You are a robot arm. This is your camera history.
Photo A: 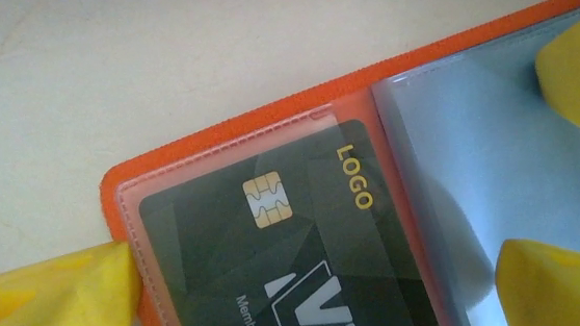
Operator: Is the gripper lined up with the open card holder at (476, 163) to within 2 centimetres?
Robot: No.
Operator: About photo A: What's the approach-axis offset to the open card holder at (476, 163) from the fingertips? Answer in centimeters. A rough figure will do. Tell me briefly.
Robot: Around 2 centimetres to go.
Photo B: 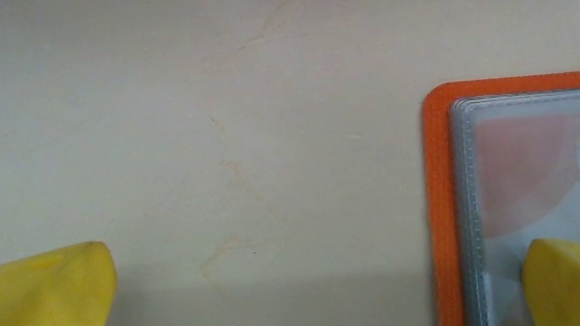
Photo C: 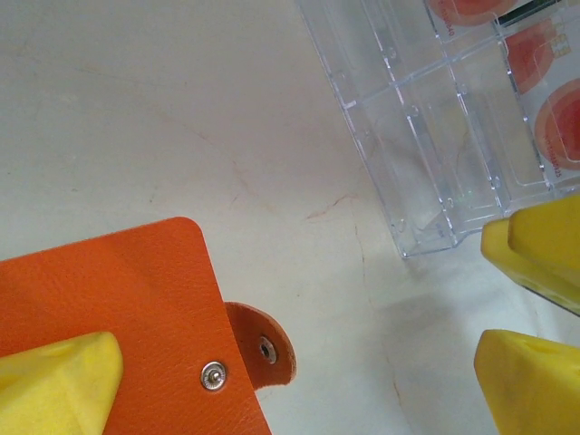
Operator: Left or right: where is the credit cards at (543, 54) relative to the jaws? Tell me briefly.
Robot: Confirmed: right.
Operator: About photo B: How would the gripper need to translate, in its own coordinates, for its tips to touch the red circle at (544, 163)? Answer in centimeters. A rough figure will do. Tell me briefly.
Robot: Looks like 6 centimetres right, 2 centimetres up and 2 centimetres forward.
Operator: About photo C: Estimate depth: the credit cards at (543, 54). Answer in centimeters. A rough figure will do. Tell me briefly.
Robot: 20 centimetres.
